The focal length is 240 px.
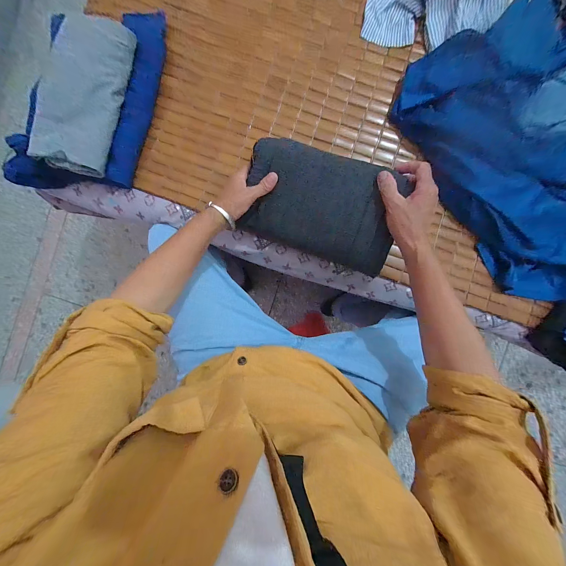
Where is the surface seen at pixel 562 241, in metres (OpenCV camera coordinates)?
(0.500, -0.075, 0.434)

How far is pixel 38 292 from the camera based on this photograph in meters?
1.000

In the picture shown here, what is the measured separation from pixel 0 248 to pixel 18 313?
0.269 meters

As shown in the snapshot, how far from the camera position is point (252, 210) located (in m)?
0.446

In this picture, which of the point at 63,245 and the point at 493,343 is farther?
the point at 63,245

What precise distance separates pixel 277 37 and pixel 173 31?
203 mm

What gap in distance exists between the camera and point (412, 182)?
34.8 cm

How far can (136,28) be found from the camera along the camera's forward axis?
0.458m

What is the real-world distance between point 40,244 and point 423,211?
1.359m

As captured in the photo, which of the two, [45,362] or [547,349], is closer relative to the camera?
[45,362]

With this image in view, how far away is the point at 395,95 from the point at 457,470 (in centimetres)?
58.8

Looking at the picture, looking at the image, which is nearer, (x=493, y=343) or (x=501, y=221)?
(x=501, y=221)

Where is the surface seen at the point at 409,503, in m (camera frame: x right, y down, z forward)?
(0.099, 0.172, 0.189)

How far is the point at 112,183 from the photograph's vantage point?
1.492 ft

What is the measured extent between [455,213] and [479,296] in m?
0.162

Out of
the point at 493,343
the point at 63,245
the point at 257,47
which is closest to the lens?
the point at 257,47

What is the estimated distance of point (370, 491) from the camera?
0.188m

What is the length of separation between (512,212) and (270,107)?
0.490 m

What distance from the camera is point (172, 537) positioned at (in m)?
0.133

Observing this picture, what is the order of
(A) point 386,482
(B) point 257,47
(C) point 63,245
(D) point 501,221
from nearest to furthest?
1. (A) point 386,482
2. (D) point 501,221
3. (B) point 257,47
4. (C) point 63,245

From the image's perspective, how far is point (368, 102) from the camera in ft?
1.572

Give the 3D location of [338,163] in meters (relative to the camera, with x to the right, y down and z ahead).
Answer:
(0.088, -0.188, 0.381)

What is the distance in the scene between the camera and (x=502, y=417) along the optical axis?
0.801 feet
